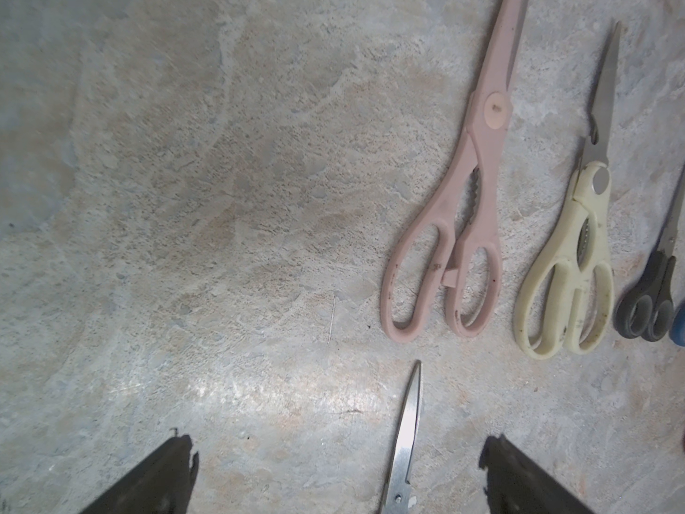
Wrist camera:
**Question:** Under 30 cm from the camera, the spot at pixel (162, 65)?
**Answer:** yes

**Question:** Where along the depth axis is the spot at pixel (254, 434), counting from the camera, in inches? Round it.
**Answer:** 6 in.

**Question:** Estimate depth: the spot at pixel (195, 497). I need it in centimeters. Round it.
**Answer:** Its depth is about 15 cm.

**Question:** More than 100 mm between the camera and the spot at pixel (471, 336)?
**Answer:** yes

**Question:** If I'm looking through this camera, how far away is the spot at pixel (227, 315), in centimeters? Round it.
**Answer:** That's 14 cm.

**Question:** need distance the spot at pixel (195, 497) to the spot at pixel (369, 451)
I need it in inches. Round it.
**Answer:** 4 in or so.

